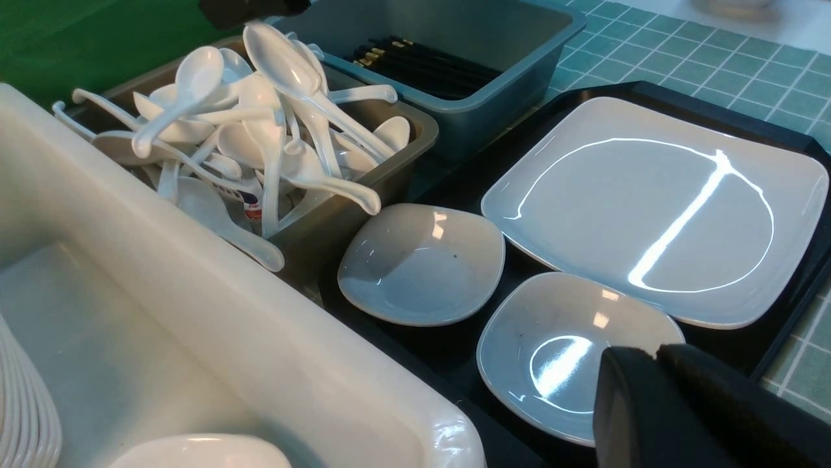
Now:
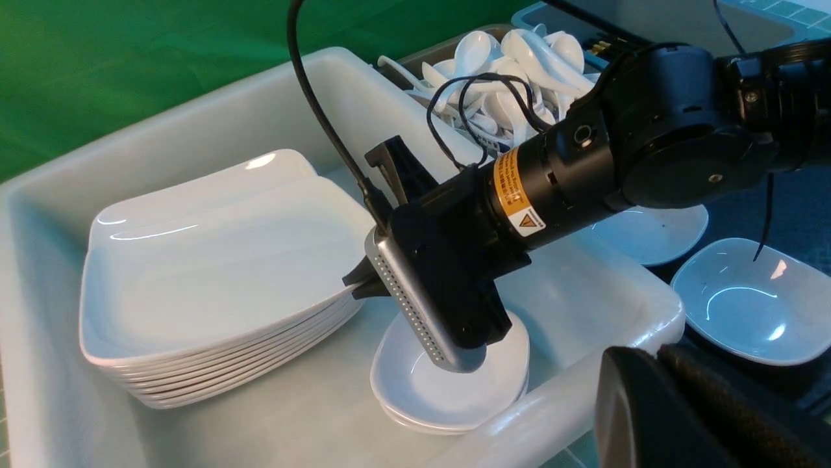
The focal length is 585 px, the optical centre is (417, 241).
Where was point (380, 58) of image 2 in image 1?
[76, 93]
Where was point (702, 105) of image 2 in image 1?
moved
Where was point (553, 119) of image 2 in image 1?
[312, 151]
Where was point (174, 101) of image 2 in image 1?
out of view
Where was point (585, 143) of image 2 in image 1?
moved
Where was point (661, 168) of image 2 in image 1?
moved
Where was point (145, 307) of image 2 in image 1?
out of view
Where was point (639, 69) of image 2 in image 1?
moved
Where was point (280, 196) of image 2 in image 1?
out of view
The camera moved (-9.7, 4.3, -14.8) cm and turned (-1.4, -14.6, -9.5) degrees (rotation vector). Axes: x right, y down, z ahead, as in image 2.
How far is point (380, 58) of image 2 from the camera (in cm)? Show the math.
In image 1: (76, 93)
Lens distortion: small
With the camera's turn undone = (76, 93) rotated by (1.4, 14.6, 9.5) degrees = (277, 55)
Parallax in x = 277 - 380 = -103 px
Pixels from centre = 277 - 417 = -140 px
Depth = (focal length * move right - pixels from centre * move ahead) / parallax = (585 * (-9.7) - (-140) * (-14.8)) / (-103) = (-5674.5 - 2072) / (-103) = -7746.5 / (-103) = 75.2 cm
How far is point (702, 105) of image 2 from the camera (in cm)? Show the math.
In image 1: it moved, so can't triangulate
Estimated depth ~ 26.2 cm
